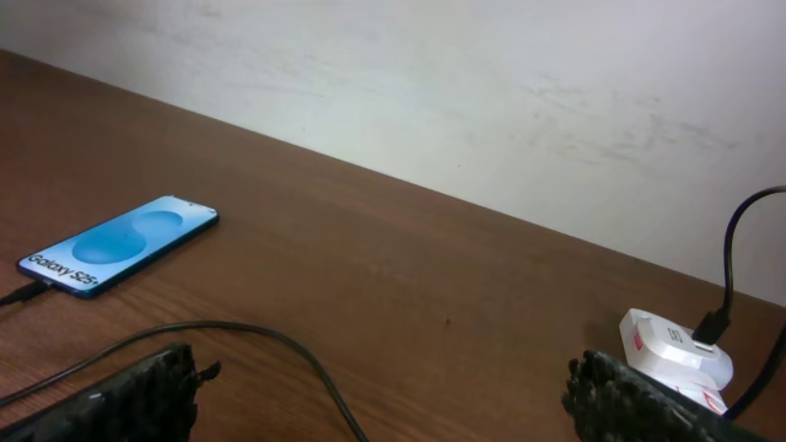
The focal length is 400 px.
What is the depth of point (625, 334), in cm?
39.8
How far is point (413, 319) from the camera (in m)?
0.37
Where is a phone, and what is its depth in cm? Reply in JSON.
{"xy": [82, 264], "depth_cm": 32.9}
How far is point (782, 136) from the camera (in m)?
0.48
